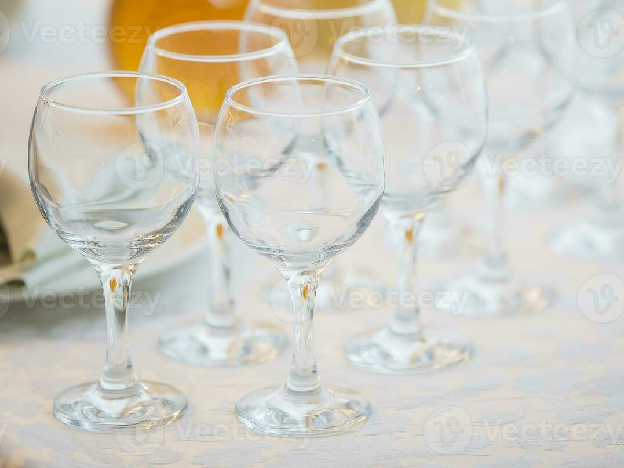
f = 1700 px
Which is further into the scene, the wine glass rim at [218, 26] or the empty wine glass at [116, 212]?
the wine glass rim
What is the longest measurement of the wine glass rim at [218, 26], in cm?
around 6.5 cm
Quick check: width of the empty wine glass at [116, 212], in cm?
around 5.8 cm
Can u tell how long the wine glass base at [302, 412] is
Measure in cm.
around 5.7 cm
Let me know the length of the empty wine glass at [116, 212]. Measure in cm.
around 14.5 cm
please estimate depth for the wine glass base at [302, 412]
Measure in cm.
around 72.2 cm
